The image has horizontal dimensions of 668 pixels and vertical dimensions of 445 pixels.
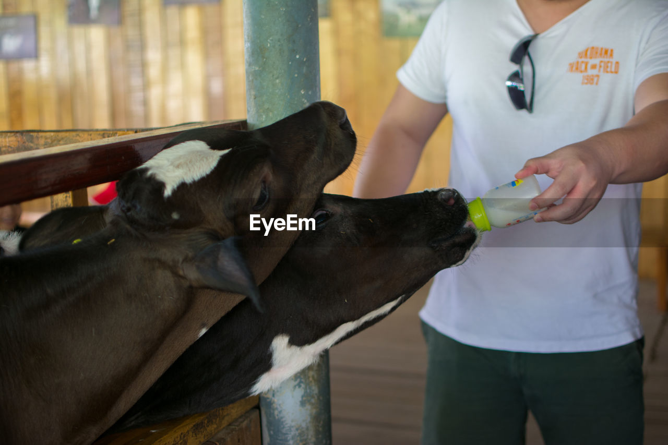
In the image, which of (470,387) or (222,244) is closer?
(222,244)

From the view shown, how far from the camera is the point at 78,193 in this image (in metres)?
1.37

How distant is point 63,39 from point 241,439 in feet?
18.2

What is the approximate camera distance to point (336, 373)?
333 centimetres

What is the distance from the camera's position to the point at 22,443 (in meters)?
0.80

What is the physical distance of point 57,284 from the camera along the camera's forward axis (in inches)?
33.1

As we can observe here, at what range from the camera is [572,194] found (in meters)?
0.96

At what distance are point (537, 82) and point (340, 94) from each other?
3.73 m

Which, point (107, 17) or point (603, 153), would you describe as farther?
point (107, 17)

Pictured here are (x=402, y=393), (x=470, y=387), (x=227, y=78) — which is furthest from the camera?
(x=227, y=78)

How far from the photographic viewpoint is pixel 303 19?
44.4 inches

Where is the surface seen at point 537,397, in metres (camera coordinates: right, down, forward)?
(0.46, 0.39, 1.39)

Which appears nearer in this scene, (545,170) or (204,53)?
(545,170)

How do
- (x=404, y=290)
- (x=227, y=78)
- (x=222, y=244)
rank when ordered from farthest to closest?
1. (x=227, y=78)
2. (x=404, y=290)
3. (x=222, y=244)

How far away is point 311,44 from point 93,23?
17.0 ft

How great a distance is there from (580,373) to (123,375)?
0.97 m

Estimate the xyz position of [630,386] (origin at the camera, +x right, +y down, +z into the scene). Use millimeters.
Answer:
(638, 354, 1337)

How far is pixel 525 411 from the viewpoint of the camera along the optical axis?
1.48 m

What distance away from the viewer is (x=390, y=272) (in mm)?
1133

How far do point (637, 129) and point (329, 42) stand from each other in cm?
418

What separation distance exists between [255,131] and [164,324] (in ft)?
1.12

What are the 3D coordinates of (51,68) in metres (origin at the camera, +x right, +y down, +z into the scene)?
(-2.66, -1.46, 5.85)

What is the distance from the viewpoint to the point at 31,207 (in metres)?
5.85
